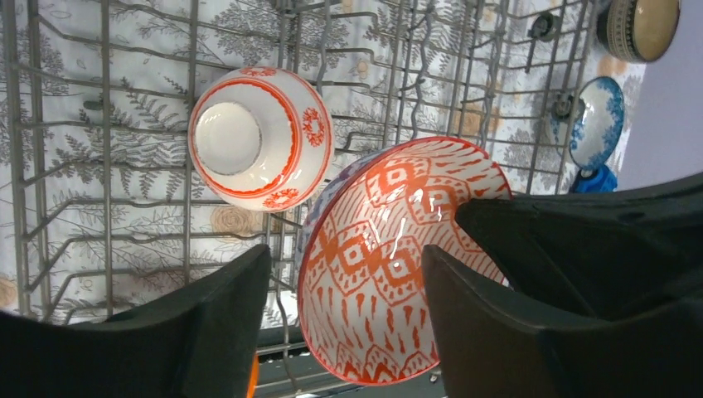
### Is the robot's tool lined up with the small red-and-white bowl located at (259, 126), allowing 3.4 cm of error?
no

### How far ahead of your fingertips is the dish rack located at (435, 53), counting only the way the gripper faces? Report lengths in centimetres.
29.1 cm

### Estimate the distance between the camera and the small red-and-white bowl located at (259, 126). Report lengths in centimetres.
22.1 cm

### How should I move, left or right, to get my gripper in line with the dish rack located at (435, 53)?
right

